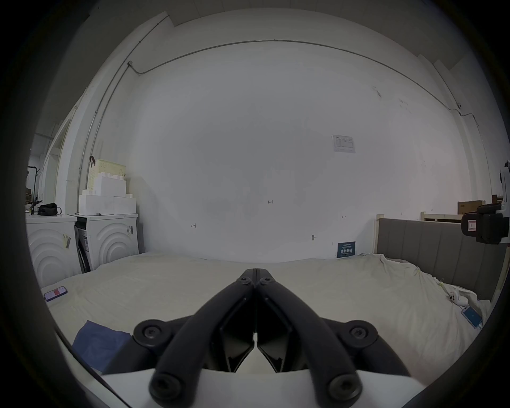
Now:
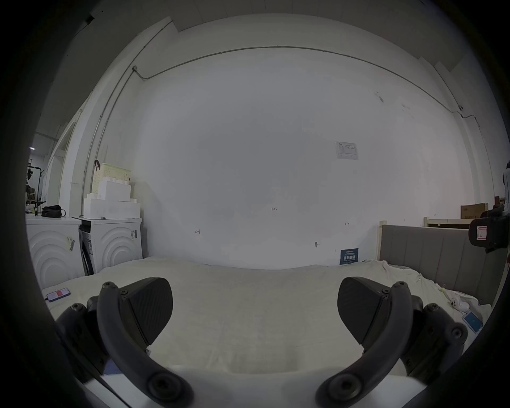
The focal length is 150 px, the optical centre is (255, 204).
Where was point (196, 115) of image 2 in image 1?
[191, 108]
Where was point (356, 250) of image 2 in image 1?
[353, 243]
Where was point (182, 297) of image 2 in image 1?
[179, 291]
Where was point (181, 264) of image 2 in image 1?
[178, 258]
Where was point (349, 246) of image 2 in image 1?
[346, 239]
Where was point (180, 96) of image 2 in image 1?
[175, 90]
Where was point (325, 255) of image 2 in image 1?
[322, 248]
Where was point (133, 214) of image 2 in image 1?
[128, 210]
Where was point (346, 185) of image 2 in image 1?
[343, 178]
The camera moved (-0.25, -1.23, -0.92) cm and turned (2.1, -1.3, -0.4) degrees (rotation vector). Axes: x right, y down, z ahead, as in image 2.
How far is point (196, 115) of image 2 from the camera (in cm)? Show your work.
In image 1: (191, 108)
Lens distortion: too large to triangulate
Depth ≈ 130.6 cm
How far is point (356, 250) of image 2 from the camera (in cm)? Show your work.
In image 1: (353, 243)
Lens distortion: too large to triangulate
Depth ≈ 106.4 cm
